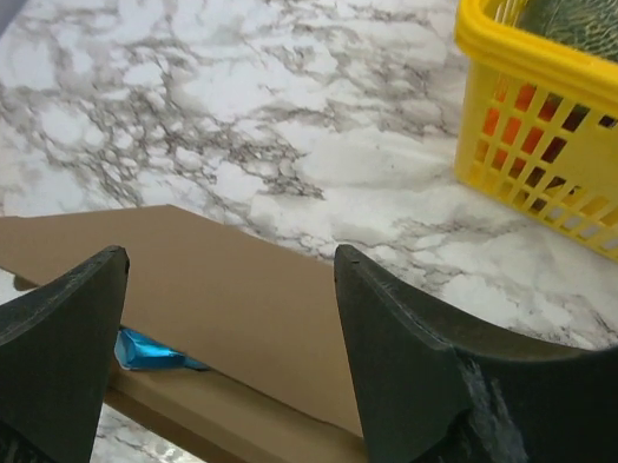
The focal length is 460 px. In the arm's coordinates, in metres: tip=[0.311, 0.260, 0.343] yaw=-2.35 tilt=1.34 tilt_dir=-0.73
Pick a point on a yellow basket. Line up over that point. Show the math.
Yellow basket: pixel (544, 157)
Spot straight below the gripper: (312, 364)
Offset right in the image ≈ 0.190 m
Offset up in the image ≈ 0.123 m
Image right, in the arm's axes = (cos(yaw), sin(yaw)) = (cos(-2.35), sin(-2.35)) = (-0.703, -0.711)
Image up, in the arm's axes = (-sin(yaw), cos(yaw)) = (0.711, -0.703)
Move = offset right · image right + offset up · image up = 0.190 · (-0.703, -0.711) + 0.123 · (0.711, -0.703) = (-0.046, -0.222) m
Target = tip + move = (0.311, 0.260) + (-0.046, -0.222) = (0.265, 0.038) m
Distance to move = √((-0.046)² + (-0.222)²) = 0.227 m
Already lined up (within 0.02 m)? 0.227 ≥ 0.02, so no
